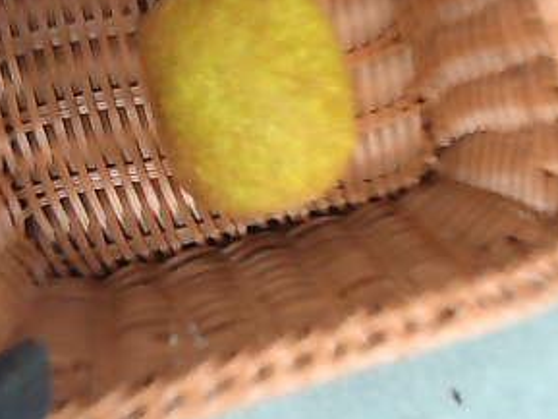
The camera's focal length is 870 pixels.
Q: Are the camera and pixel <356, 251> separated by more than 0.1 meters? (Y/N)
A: Y
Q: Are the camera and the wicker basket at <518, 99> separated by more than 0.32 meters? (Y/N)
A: N
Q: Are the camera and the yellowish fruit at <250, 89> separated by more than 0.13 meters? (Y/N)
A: Y
